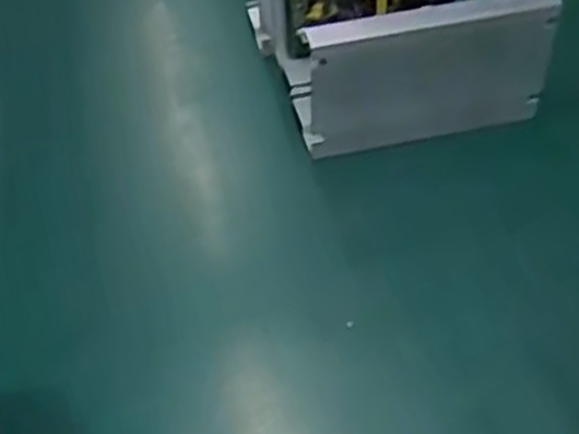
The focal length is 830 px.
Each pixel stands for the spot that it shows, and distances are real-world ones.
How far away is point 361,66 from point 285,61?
106mm

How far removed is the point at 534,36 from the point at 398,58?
0.072m

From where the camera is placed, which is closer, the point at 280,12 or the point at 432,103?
the point at 432,103

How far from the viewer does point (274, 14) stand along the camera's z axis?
486 millimetres

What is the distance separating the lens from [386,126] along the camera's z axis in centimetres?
43.9

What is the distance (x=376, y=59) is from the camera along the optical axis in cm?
40.4

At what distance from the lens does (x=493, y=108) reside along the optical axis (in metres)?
0.448

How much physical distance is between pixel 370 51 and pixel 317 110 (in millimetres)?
46

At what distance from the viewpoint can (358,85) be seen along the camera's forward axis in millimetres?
417

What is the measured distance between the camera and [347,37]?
39.6 centimetres

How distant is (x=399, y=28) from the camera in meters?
0.395

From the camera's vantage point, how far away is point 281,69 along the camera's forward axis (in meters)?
0.512

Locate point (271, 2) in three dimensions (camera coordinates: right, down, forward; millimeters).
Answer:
(-10, -125, 481)

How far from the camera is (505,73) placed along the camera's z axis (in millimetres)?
432

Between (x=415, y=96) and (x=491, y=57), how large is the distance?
0.137 ft

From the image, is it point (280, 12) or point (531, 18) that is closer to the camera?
point (531, 18)

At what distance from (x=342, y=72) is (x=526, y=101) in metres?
0.109

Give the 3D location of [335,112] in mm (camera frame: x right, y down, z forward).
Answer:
(24, -54, 431)

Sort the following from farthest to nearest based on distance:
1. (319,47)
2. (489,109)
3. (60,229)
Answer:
(60,229) > (489,109) > (319,47)

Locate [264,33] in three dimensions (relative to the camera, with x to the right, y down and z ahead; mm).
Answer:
(-15, -111, 500)

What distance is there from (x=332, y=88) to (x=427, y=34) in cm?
5.3

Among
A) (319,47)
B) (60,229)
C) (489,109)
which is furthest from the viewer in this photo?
(60,229)

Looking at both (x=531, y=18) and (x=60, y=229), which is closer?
(x=531, y=18)
